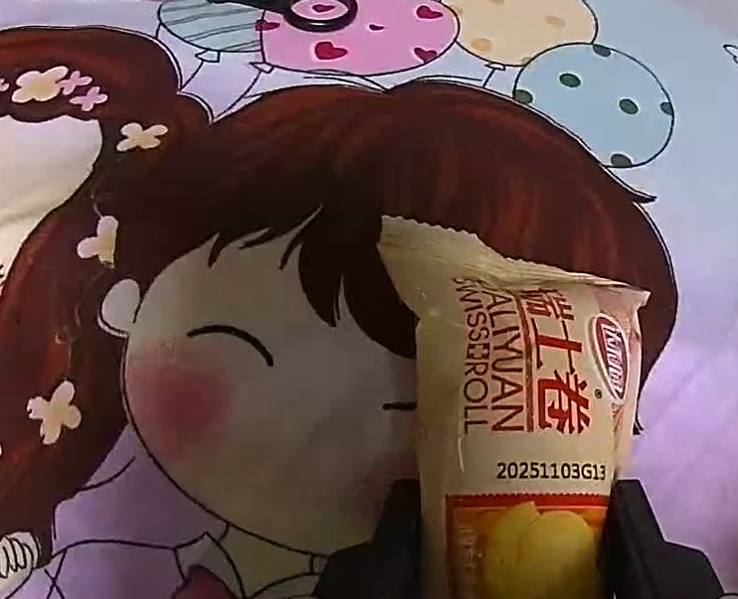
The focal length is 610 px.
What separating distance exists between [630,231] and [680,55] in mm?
107

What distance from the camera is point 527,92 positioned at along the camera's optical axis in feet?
0.614

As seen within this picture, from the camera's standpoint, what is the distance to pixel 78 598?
109mm

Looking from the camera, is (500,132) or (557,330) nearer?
(557,330)

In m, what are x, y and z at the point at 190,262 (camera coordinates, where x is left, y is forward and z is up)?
(0.042, 0.140, 0.009)

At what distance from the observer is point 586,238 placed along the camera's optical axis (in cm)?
16.4

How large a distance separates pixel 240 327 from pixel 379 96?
8.4cm

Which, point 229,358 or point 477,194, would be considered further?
point 477,194

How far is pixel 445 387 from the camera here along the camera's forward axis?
0.358 ft

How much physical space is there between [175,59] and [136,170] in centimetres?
4.5

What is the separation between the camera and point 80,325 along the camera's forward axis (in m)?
0.130

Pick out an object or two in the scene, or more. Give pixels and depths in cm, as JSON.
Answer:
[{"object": "swiss roll packet", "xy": [523, 454], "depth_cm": 9.9}]

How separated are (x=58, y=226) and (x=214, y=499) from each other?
0.247 ft

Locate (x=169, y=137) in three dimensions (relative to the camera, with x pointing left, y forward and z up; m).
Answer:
(0.055, 0.156, 0.043)

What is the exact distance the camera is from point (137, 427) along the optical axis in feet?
0.407

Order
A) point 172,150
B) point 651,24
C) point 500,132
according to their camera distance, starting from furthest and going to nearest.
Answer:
point 651,24 → point 500,132 → point 172,150

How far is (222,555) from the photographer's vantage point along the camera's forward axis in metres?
0.116

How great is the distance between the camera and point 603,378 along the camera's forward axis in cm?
10.7
